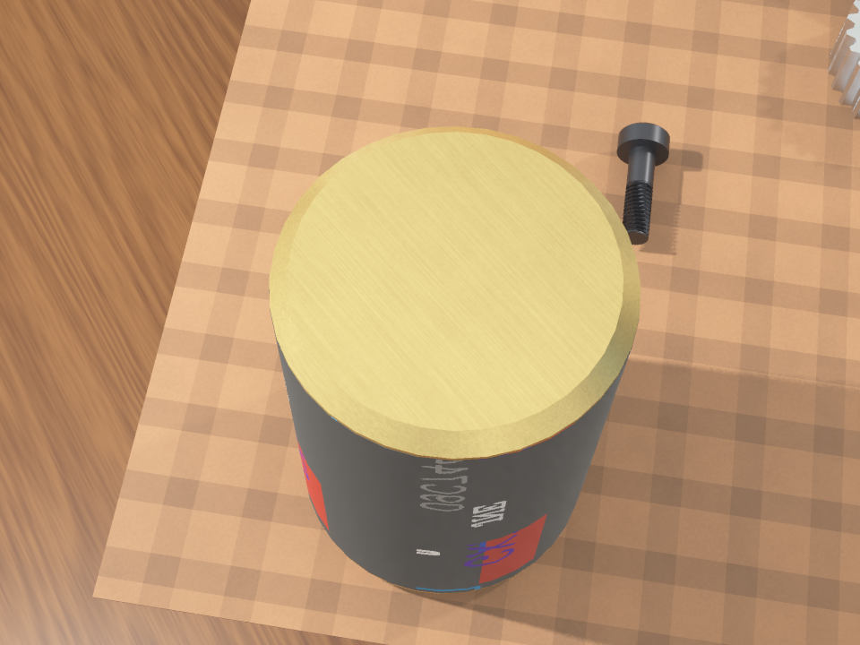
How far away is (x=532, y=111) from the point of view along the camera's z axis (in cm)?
41.7

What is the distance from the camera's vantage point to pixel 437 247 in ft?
0.890

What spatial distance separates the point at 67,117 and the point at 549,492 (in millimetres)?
979

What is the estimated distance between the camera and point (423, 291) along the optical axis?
26.7cm

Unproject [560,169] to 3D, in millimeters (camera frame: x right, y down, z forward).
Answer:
(27, -31, 279)

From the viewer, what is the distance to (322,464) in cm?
29.8

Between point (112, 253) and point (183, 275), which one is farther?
point (112, 253)

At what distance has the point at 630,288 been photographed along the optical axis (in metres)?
0.270

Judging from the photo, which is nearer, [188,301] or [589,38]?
[188,301]

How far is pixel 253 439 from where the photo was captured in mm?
370

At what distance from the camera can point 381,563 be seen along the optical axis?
33.6 cm

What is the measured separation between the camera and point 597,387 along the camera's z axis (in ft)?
0.859

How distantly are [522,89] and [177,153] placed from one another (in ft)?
2.614

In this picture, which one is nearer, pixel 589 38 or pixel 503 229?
pixel 503 229

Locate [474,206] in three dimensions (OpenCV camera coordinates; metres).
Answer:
(0.009, -0.023, 0.275)

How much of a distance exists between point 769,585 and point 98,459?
2.564ft

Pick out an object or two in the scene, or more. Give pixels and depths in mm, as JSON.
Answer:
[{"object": "bolt", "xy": [641, 163], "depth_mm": 396}]
